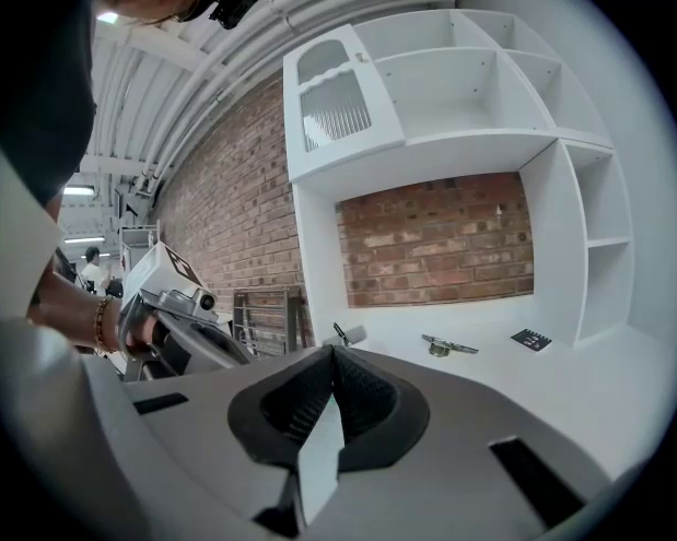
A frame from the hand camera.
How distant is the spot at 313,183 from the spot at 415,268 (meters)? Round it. 0.47 m.
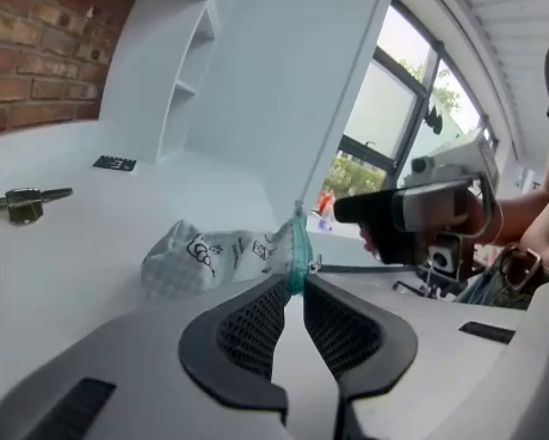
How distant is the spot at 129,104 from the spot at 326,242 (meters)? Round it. 1.41 m.
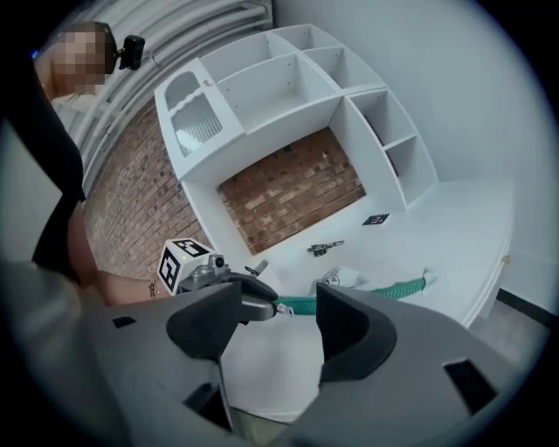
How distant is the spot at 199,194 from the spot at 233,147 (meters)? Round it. 0.23 m.
